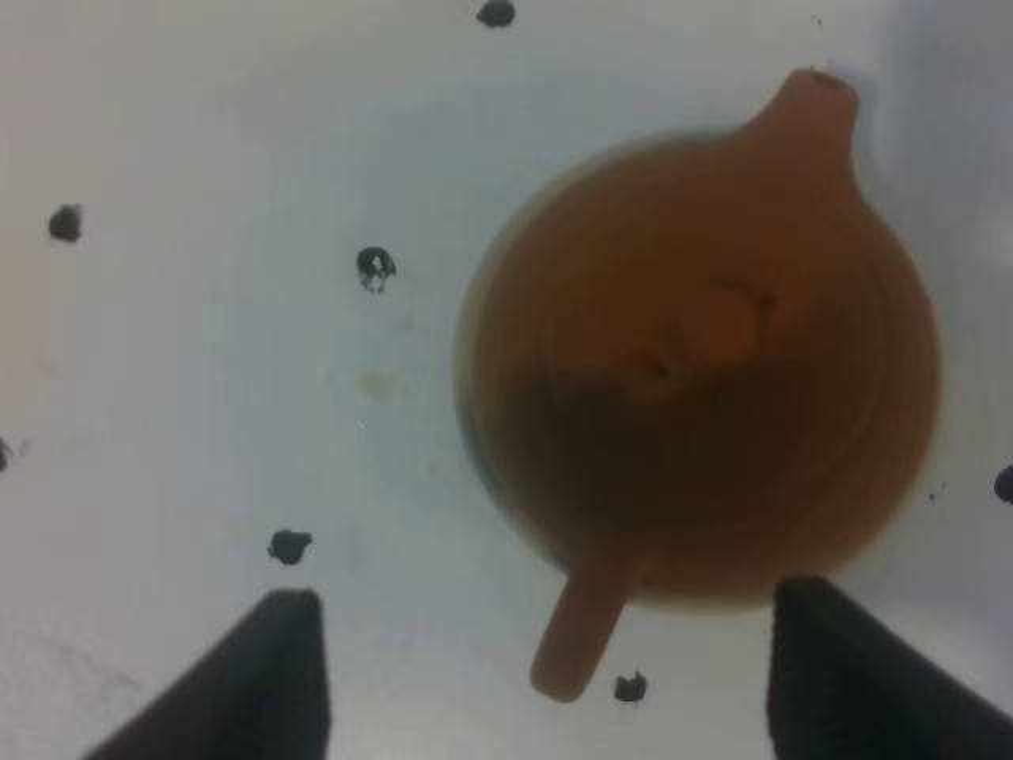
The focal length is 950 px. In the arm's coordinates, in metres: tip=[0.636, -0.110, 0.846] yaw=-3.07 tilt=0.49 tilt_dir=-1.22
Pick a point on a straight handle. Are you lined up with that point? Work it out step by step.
Straight handle: at (580, 635)
Spot straight below the gripper: (571, 580)
Error right in the image ≈ 0.001 m
Error up in the image ≈ -0.010 m
Image right, in the arm's axes = (cos(yaw), sin(yaw)) = (cos(-3.07), sin(-3.07)) = (-0.997, -0.072)
Image up, in the arm's axes = (-sin(yaw), cos(yaw)) = (0.072, -0.997)
Move = error right × image right + error up × image up = 0.001 × (-0.997, -0.072) + (-0.010) × (0.072, -0.997) = (-0.002, 0.010) m
New position = tip + move = (0.636, -0.110) + (-0.002, 0.010) = (0.634, -0.100) m
Distance to move = √((-0.002)² + 0.010²) = 0.010 m
Lined up (within 0.02 m)? 0.010 < 0.02, so yes
